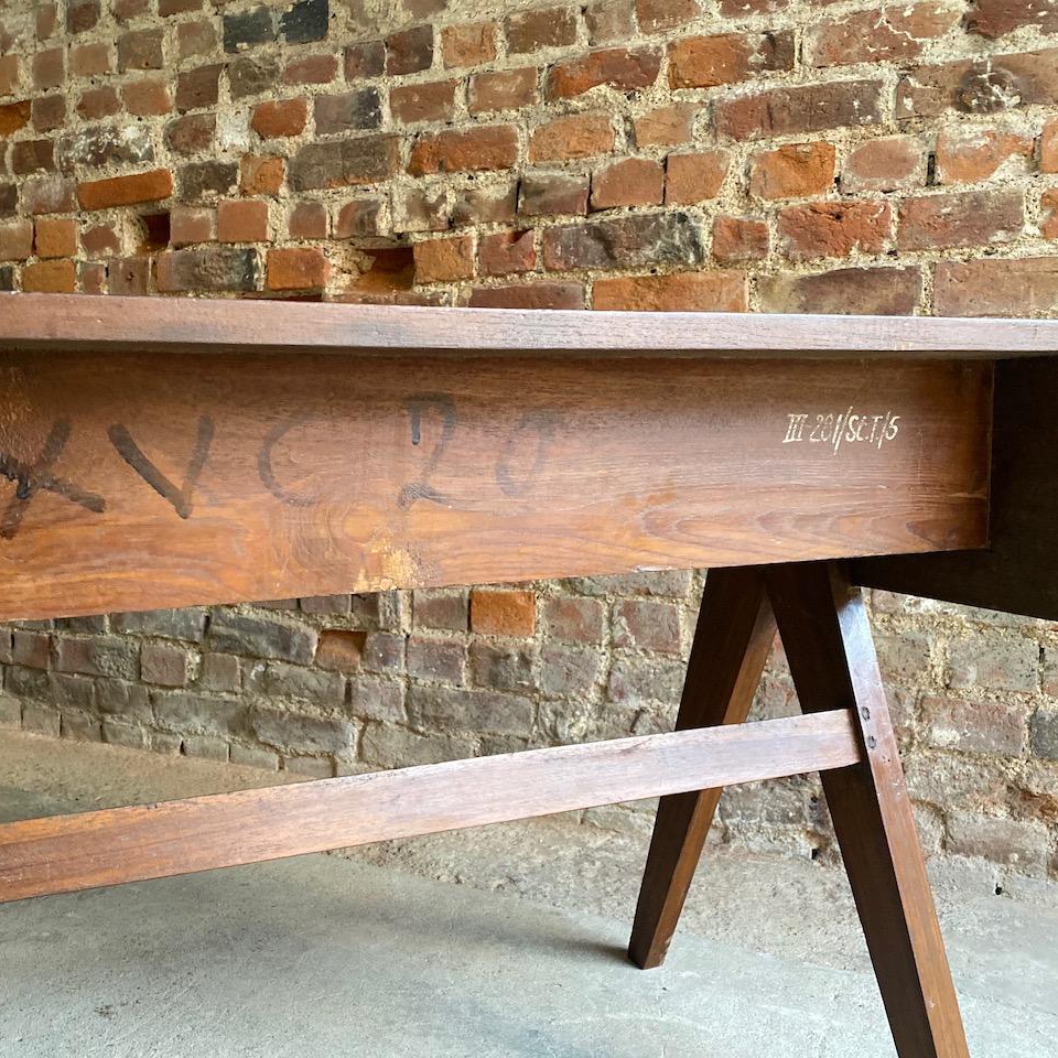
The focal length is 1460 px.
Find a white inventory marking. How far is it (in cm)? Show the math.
Pixel: (841, 428)
Edge pixels: (785, 429), (900, 427)
Size in pixels = sqrt((900 - 785)^2 + (429 - 427)^2) = 115 px
Real size ≈ 9.7 cm
Distance = focal length * real size / size in pixels = 1460 * 9.7 / 115 = 123.1 cm
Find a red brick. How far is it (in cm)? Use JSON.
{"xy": [1003, 81], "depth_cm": 162.3}
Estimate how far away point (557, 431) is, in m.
1.12
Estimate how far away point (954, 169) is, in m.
1.65
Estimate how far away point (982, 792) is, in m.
1.73
